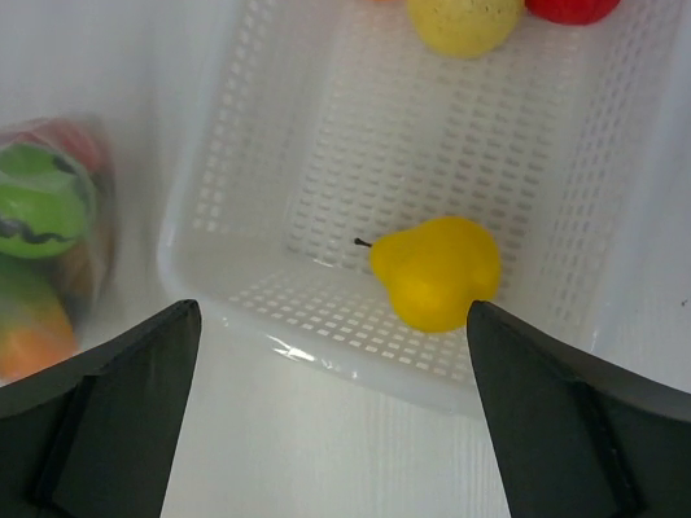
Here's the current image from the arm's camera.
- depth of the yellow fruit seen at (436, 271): 12.3 in.
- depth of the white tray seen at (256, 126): 14.2 in.
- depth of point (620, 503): 2.8 in.
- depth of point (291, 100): 15.3 in.
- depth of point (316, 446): 15.8 in.
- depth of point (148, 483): 4.3 in.
